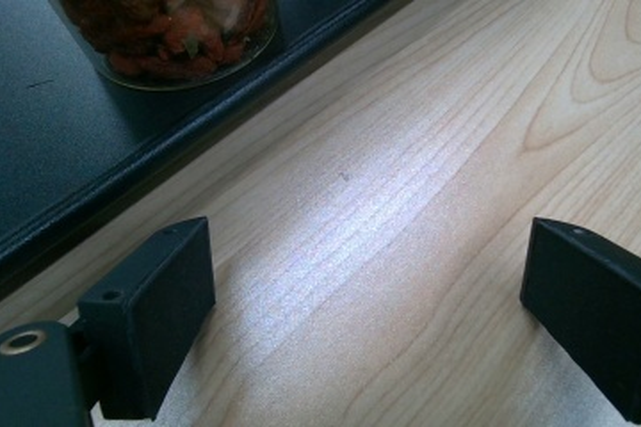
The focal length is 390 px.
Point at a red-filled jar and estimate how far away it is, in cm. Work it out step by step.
Location: (161, 45)
Opposite edges: (81, 45), (266, 45)
Apparent size = 266 − 81 = 185 px
Physical size ≈ 5.4 cm
Distance = focal length × physical size ÷ apparent size = 390 × 5.4 ÷ 185 = 11.4 cm
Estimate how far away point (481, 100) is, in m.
0.133
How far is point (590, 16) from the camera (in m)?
0.155
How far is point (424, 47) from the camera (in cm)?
14.6
